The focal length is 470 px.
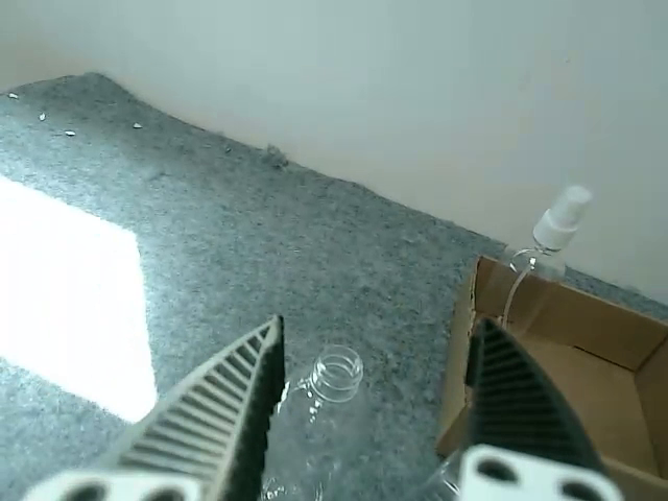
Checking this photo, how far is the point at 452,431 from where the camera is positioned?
0.278m

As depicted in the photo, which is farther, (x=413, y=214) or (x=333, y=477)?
(x=413, y=214)

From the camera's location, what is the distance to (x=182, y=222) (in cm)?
41.6

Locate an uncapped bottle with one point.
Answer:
[336, 371]

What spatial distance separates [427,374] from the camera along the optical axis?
13.61 inches

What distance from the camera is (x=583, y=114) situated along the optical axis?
0.424 metres

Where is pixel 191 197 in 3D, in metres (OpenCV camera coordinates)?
(-0.134, -0.052, 0.448)

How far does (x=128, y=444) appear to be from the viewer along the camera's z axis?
82 millimetres

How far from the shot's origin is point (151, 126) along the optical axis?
533 mm

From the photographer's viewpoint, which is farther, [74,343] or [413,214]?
[413,214]

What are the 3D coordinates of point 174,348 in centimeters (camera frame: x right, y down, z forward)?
(-10.5, 6.3, 31.4)

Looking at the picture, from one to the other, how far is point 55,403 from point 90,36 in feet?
1.498

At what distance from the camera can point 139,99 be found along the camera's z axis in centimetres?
57.1

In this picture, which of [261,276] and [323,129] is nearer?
[261,276]

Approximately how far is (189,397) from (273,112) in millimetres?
467

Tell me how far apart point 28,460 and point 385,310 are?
10.04 inches

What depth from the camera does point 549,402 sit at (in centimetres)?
9.2

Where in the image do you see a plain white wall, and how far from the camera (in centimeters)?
[418,84], 45.7 centimeters

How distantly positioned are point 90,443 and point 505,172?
1.379ft
